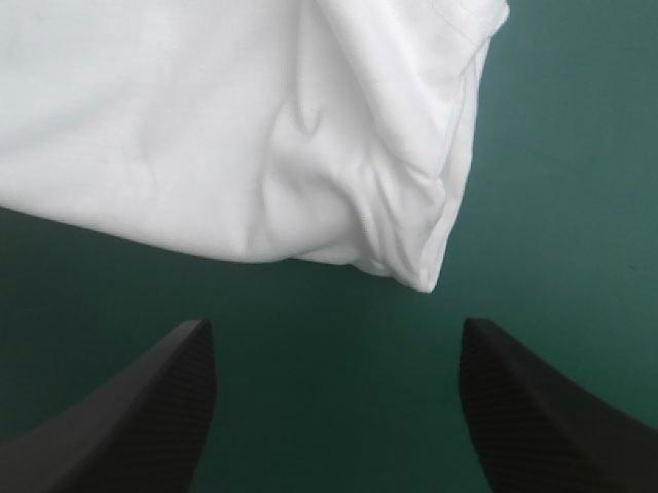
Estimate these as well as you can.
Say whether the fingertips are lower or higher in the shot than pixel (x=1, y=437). higher
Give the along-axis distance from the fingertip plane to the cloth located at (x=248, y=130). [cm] 8.9
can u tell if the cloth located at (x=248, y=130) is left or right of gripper left
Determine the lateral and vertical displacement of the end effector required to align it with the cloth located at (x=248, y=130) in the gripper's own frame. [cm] 3.2 left; 3.8 up
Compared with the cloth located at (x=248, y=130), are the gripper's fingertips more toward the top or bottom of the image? bottom
